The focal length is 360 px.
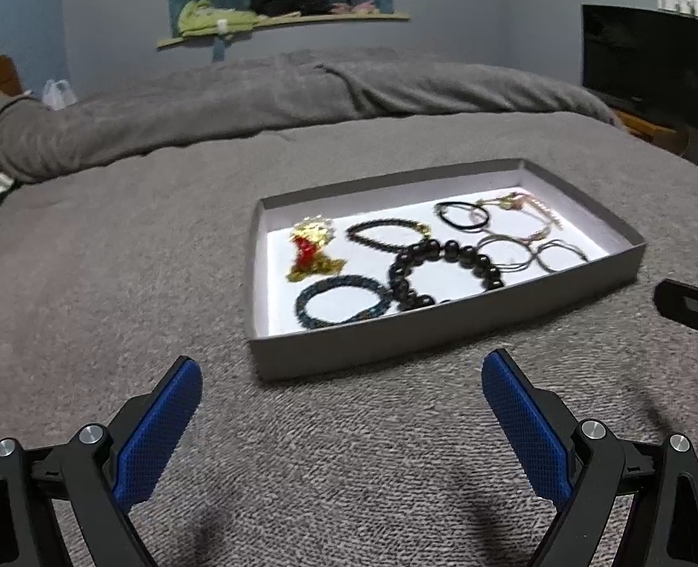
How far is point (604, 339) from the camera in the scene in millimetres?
182

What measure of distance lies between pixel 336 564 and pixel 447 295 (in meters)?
0.18

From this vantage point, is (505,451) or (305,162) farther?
(305,162)

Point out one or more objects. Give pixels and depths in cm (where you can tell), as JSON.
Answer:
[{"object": "big black bead bracelet", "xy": [444, 270]}, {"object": "shallow grey tray", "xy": [401, 336], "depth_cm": 18.8}]

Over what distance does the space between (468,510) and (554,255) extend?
21.5 cm

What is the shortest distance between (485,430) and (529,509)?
0.155 ft

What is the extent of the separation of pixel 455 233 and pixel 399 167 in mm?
182

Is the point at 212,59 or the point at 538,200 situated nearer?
the point at 538,200

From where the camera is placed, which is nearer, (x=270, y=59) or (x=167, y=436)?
(x=167, y=436)

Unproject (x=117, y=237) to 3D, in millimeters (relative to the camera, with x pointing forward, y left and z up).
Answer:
(353, 272, 50)

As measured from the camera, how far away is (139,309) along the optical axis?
25.1cm

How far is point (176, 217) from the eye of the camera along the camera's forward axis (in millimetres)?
380

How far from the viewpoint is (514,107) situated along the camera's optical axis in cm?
70.6

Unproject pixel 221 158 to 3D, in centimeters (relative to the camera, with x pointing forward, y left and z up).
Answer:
(55.5, 21.9, 21.2)

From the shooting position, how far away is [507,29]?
183.6 cm

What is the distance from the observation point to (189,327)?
9.25 inches

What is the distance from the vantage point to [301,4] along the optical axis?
177.3cm

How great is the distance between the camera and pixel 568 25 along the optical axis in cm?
132.3
